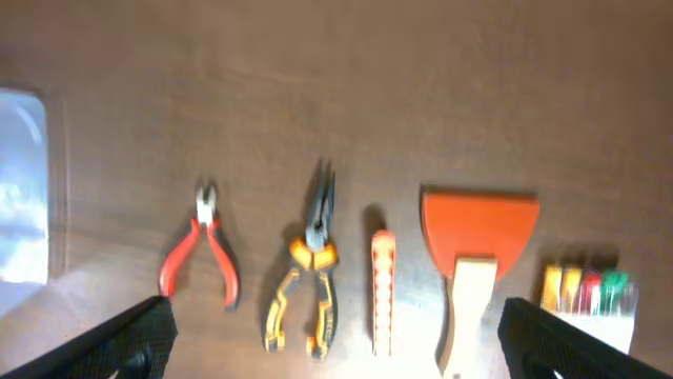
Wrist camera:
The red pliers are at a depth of 0.277 meters.
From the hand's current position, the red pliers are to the left.
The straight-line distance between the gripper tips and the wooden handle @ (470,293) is 0.228 meters.
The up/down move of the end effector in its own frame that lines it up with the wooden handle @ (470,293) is 0.127 meters down.
